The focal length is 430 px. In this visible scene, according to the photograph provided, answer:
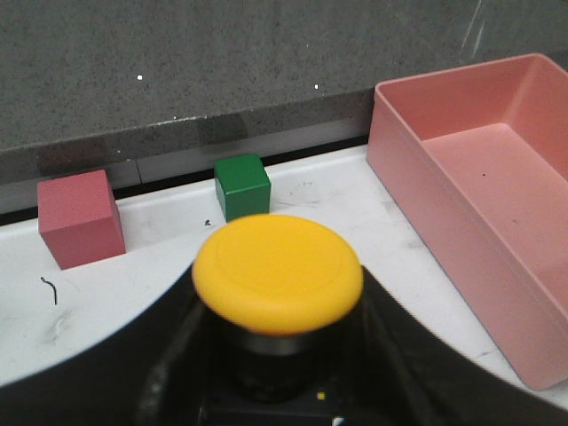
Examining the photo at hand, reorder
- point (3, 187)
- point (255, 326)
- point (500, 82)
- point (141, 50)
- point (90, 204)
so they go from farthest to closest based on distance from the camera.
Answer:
point (500, 82), point (141, 50), point (3, 187), point (90, 204), point (255, 326)

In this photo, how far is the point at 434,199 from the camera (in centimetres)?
41.2

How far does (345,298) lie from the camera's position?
93 millimetres

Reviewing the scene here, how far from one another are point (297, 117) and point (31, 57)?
0.293m

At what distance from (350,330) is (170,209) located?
1.282 ft

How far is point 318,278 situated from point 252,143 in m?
0.395

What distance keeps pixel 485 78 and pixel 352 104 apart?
171 millimetres

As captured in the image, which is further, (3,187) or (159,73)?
(159,73)

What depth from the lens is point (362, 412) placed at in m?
0.088

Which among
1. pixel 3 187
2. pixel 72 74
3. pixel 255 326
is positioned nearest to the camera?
pixel 255 326

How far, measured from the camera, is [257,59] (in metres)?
0.498

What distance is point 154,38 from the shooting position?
1.681ft

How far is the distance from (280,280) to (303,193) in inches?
15.79

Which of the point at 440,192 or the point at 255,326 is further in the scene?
the point at 440,192

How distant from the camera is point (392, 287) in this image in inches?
16.47

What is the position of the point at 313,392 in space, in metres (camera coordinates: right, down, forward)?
(0.007, 0.047, 0.103)

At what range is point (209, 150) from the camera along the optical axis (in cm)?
46.7

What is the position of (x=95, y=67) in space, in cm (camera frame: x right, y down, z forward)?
(-20.2, -13.4, 46.8)

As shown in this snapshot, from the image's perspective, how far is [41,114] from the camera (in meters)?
0.412

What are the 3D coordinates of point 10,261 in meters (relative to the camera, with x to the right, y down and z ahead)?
(-0.258, 0.064, 0.413)

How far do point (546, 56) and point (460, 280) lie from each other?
0.316 metres

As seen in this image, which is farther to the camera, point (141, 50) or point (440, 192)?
point (141, 50)

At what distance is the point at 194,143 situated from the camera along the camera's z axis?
0.446m
